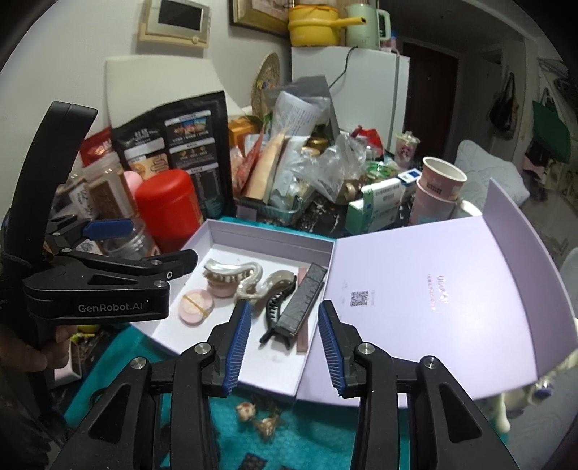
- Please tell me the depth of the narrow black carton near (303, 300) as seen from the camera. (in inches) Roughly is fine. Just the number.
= 11
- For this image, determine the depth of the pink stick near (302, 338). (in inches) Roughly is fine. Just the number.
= 10
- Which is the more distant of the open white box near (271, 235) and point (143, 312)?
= open white box near (271, 235)
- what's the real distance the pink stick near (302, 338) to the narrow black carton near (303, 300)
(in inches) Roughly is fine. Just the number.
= 2
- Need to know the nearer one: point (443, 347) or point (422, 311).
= point (443, 347)
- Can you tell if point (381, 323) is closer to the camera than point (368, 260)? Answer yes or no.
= Yes.
